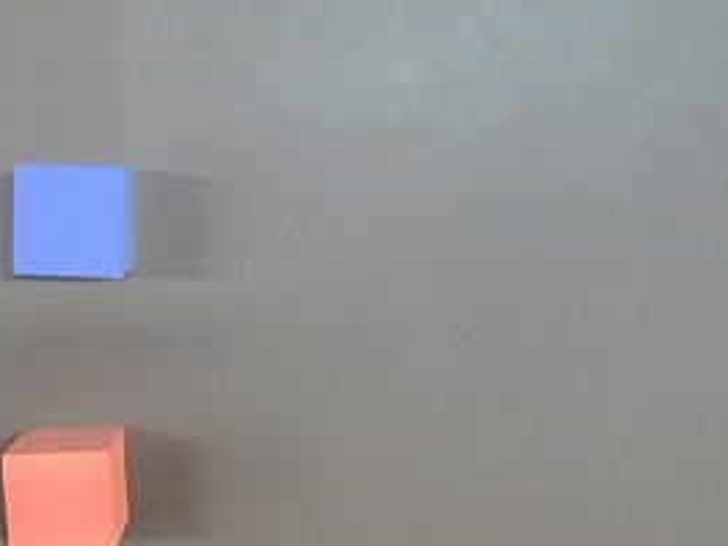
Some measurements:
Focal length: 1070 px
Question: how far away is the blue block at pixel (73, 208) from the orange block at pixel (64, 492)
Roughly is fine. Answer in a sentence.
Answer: I get 16 centimetres.

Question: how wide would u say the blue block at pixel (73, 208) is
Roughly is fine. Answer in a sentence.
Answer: It's about 7 centimetres across.

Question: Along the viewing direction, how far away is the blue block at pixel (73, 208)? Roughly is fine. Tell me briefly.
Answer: Roughly 58 centimetres.

